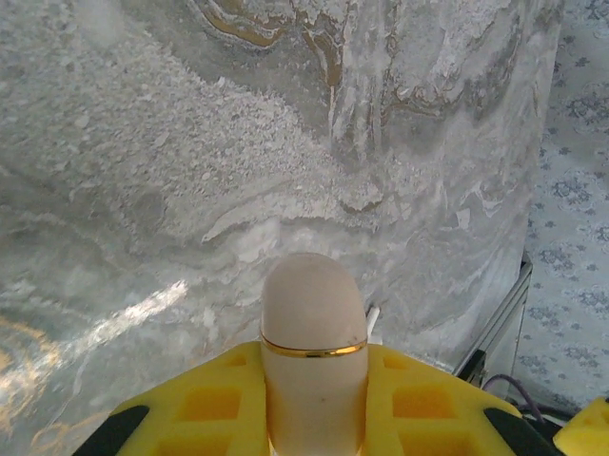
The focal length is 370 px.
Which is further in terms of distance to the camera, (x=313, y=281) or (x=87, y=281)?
(x=87, y=281)

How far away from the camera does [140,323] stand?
0.134 m

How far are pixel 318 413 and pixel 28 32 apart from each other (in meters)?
0.111

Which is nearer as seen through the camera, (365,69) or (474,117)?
(365,69)

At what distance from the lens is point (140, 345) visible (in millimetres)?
136

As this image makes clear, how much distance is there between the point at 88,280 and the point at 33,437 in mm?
52

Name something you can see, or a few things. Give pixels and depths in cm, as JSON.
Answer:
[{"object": "cream charging case", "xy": [312, 323], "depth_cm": 6.5}]

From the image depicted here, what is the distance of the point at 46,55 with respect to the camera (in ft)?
0.313

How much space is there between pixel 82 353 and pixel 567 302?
0.687 m

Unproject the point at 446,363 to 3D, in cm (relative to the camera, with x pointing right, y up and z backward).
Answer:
(16.3, -15.3, -42.0)

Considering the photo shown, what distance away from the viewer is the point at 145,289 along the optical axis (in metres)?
0.132

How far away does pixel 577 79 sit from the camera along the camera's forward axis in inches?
18.72

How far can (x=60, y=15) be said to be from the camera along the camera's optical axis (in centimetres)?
9.6

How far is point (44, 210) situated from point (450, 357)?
43.3cm

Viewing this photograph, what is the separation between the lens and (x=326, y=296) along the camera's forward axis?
0.220 feet

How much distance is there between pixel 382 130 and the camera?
0.214 meters

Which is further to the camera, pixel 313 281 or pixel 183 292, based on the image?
pixel 183 292

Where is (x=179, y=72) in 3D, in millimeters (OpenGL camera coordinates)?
(-40, 51, -122)
